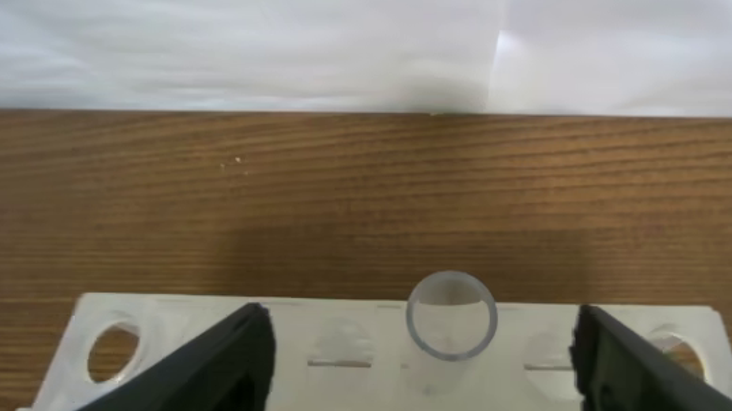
is the test tube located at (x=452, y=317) over 40 millimetres off the gripper axis? Write 1 for yes and 0 for no.
0
Which sideways direction is away from the white perforated rack located at (x=346, y=393) for the gripper, left or right?
Right
Does a 30 millimetres forward stroke of the gripper carry the fingertips past the test tube? Write 1 for yes and 0 for no.
1
Given the test tube, is the white perforated rack located at (x=346, y=393) down or up from it in the picture?
Down
